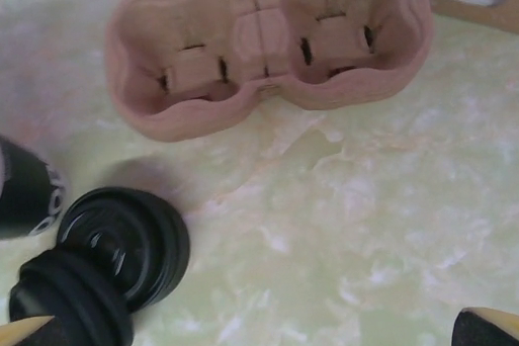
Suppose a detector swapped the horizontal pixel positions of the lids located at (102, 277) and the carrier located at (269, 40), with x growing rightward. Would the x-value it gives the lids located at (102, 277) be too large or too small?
too large
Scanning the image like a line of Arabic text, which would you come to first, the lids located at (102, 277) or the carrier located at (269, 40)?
the carrier
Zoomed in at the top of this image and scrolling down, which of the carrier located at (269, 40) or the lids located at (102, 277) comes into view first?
the carrier
